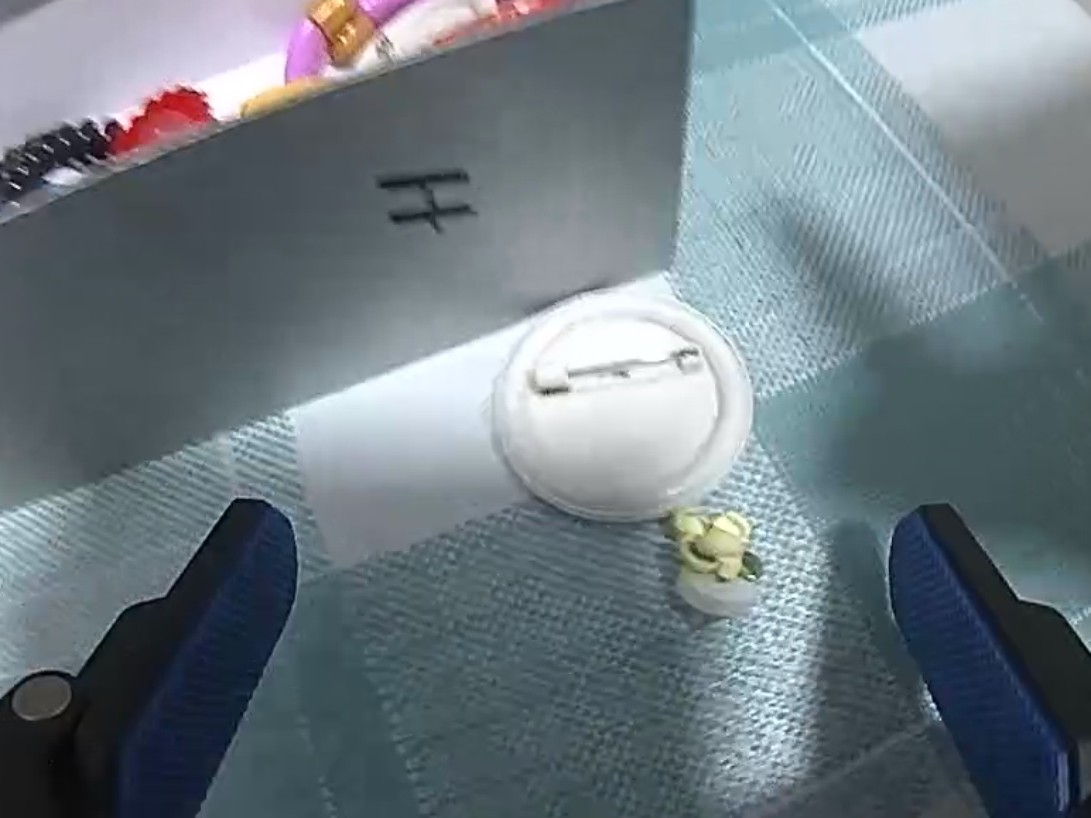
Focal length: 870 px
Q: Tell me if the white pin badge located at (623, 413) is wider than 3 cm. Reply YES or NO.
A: YES.
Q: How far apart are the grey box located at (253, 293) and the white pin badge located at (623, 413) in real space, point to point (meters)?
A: Looks like 0.061 m.
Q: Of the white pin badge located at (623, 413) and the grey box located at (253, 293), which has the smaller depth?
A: Closer: the grey box
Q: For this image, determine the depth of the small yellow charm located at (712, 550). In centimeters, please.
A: 11.9 cm.
